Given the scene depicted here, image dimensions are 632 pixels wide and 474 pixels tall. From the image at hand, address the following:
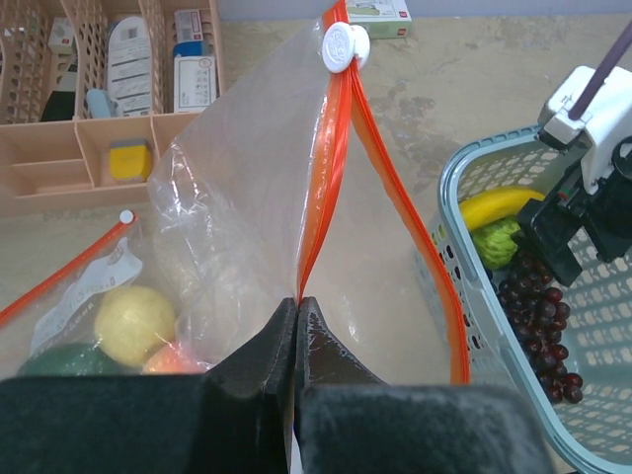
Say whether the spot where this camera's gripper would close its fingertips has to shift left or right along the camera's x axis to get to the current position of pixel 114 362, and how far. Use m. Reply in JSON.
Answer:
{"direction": "left", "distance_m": 0.189}

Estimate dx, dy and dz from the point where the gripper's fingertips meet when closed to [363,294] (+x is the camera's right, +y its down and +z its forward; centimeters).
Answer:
(6.1, 4.2, 32.6)

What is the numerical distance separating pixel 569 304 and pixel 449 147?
0.265 meters

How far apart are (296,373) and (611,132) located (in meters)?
0.267

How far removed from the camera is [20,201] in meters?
0.439

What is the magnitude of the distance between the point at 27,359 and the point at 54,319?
0.152 feet

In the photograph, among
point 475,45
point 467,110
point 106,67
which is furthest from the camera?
point 475,45

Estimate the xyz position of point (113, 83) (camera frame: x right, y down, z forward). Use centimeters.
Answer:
(-27.7, -20.9, 50.6)

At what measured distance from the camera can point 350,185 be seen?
0.527 meters

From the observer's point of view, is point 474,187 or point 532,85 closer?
point 474,187

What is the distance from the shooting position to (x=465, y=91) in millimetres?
611

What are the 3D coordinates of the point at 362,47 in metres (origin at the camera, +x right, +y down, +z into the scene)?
(0.014, -0.063, 0.124)

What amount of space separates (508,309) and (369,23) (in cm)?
47.2

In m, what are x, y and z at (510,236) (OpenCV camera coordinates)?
(0.196, -0.004, 0.397)

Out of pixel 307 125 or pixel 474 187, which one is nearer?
pixel 307 125

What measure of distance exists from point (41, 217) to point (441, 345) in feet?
1.679

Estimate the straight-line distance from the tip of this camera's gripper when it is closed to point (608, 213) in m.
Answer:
0.261

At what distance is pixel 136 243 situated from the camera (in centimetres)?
44.8

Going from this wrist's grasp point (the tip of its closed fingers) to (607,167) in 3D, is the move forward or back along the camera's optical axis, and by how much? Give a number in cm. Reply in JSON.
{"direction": "forward", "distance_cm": 11.8}

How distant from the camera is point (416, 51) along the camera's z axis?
630 mm

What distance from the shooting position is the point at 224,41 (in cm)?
59.6

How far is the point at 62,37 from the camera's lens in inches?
21.30

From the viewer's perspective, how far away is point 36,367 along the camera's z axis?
35.9 cm

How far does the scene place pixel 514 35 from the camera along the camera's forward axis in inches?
26.41

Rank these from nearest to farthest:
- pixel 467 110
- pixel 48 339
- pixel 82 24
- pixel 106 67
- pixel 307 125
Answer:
pixel 307 125
pixel 48 339
pixel 82 24
pixel 106 67
pixel 467 110

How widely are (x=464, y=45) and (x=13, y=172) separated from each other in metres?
0.678

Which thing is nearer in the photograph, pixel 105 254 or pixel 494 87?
pixel 105 254
